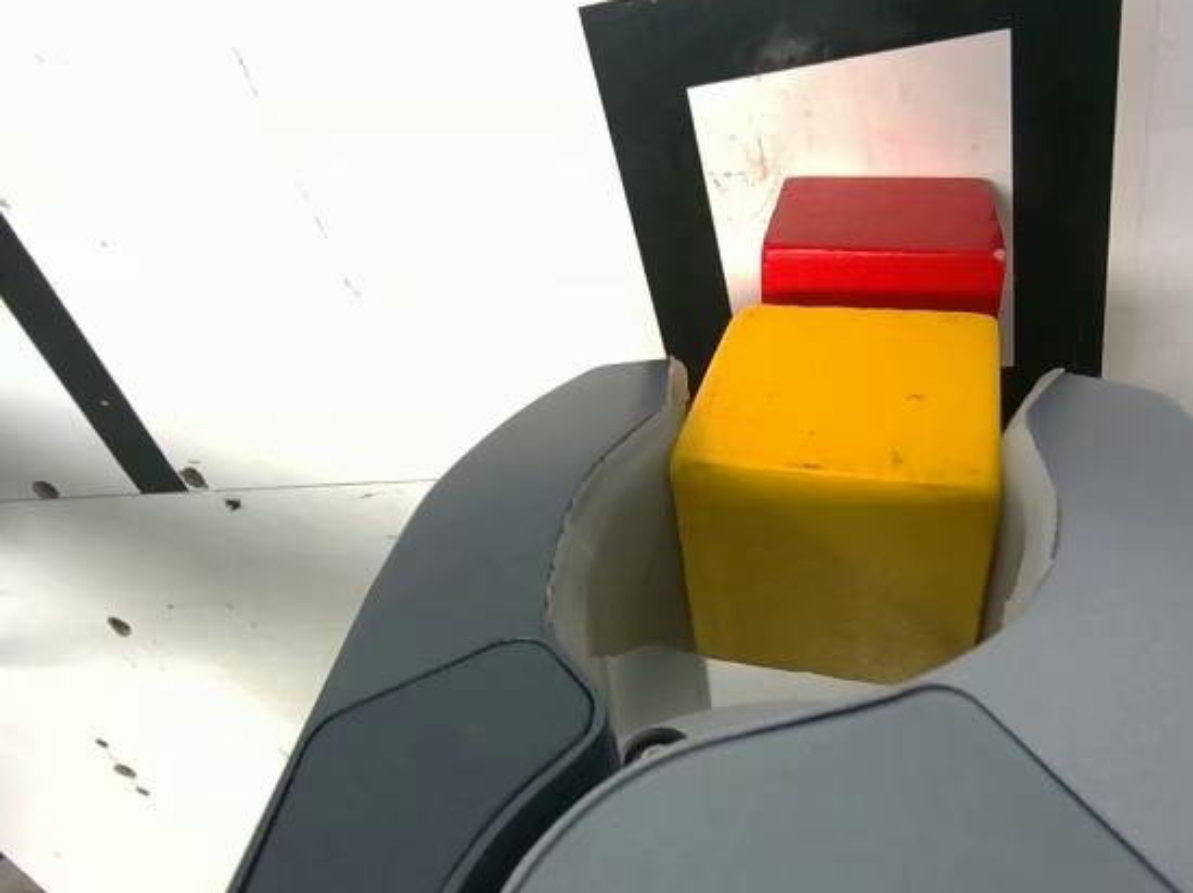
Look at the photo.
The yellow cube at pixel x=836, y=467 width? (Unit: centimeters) 3.9 centimeters.
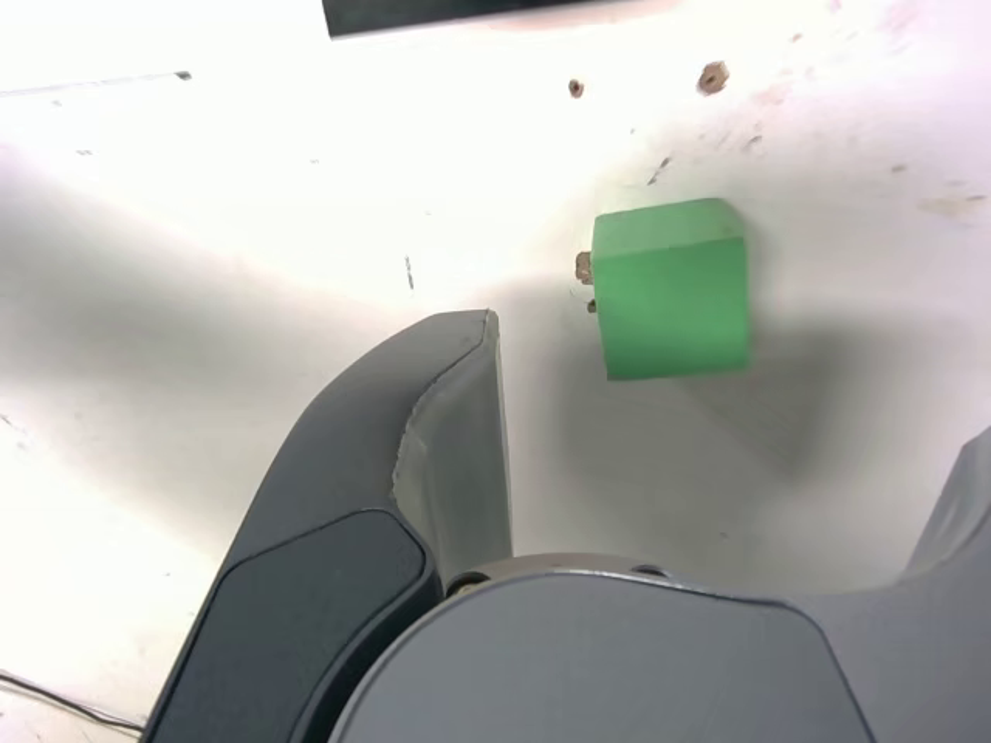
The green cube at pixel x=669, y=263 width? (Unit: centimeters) 3.9 centimeters.
